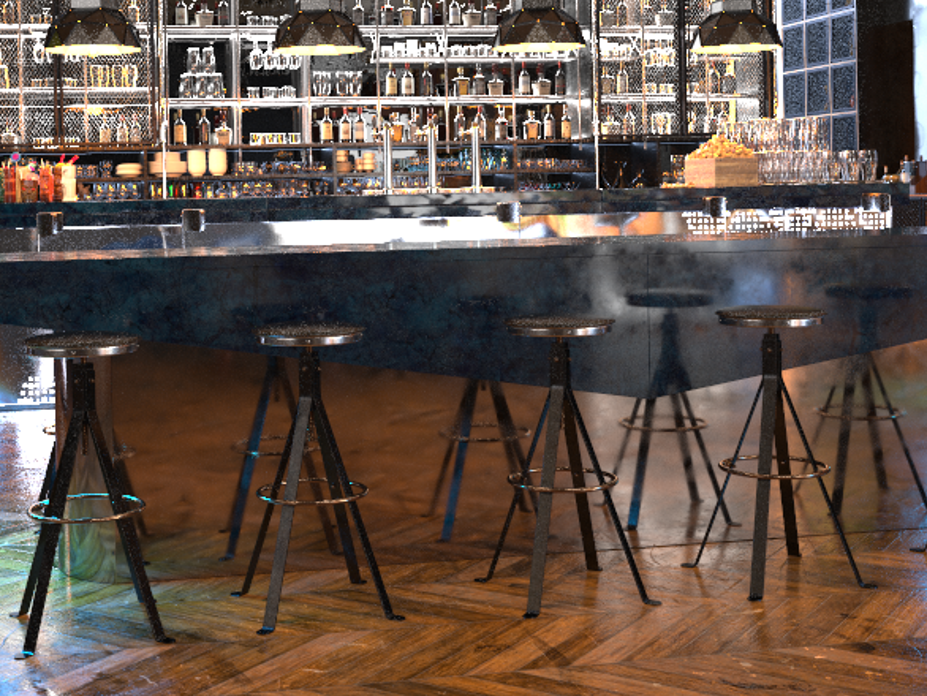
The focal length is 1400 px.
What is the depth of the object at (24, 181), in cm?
825.4
